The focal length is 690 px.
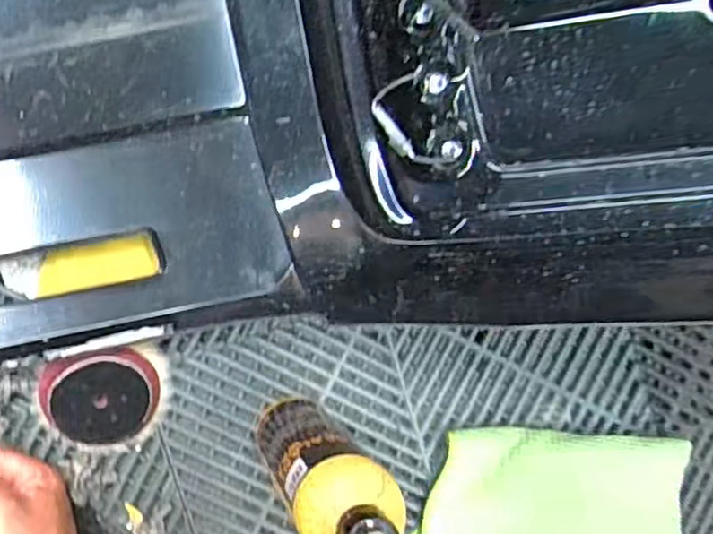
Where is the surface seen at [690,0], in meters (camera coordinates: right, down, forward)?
(0.196, -0.163, 0.476)

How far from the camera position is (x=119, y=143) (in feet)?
1.54

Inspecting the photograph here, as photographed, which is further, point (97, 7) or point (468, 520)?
point (468, 520)

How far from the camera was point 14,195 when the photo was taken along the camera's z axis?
457mm

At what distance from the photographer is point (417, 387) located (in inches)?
23.14

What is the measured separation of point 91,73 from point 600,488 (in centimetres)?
51.2

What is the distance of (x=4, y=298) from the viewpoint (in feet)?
1.56

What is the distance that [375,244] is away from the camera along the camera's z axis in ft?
1.73

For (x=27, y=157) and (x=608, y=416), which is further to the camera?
(x=608, y=416)

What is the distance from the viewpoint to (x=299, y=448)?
44.6 centimetres

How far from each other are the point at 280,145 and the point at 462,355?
22.7 cm

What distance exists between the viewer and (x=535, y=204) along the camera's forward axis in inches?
20.07

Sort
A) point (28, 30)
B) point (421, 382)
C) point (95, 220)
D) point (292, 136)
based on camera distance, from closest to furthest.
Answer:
point (28, 30), point (95, 220), point (292, 136), point (421, 382)

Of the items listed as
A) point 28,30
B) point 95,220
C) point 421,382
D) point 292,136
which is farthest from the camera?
point 421,382

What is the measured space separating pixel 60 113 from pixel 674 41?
402 millimetres

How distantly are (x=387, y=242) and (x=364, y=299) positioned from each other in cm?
4.9

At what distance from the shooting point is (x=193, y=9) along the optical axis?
0.45 m

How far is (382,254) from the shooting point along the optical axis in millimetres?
523

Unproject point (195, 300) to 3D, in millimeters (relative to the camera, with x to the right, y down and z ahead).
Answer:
(-117, 24, 489)

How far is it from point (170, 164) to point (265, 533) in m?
0.30

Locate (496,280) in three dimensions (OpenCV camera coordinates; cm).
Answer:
(9.0, 0.9, 50.3)

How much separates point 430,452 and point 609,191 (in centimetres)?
24.2
